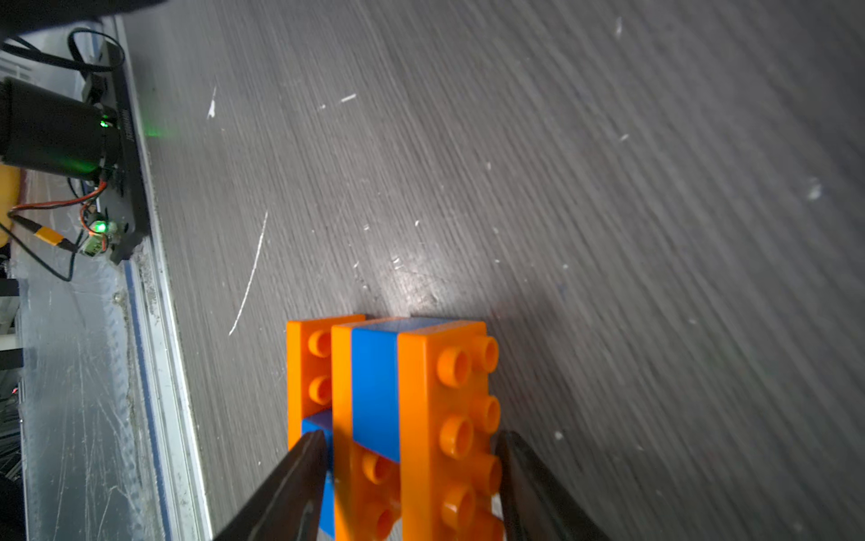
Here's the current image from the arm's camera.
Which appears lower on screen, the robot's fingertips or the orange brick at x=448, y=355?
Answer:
the robot's fingertips
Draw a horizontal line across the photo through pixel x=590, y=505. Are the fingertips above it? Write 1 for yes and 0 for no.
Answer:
1
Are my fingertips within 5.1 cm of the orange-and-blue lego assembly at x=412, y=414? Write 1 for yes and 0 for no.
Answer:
1
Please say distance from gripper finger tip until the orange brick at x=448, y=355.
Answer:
0.038 m
